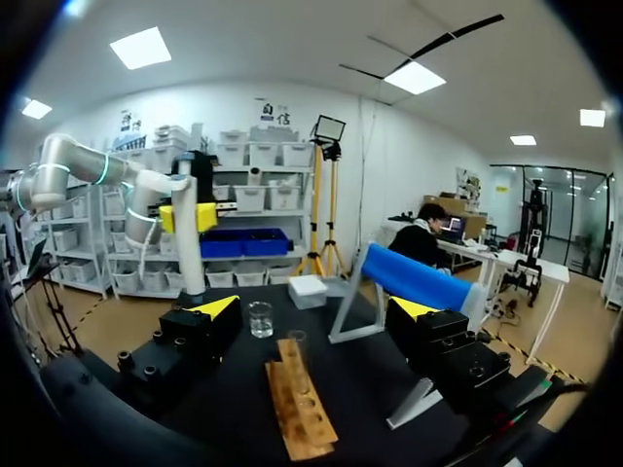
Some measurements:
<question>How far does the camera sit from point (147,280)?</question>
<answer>Approximately 1.55 m.</answer>
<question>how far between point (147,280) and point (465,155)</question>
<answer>My estimate is 5.87 m.</answer>
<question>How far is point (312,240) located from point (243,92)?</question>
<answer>Approximately 1.99 m.</answer>
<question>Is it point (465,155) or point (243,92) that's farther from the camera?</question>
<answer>Point (465,155).</answer>
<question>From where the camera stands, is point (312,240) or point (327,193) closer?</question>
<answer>Point (312,240), I think.</answer>
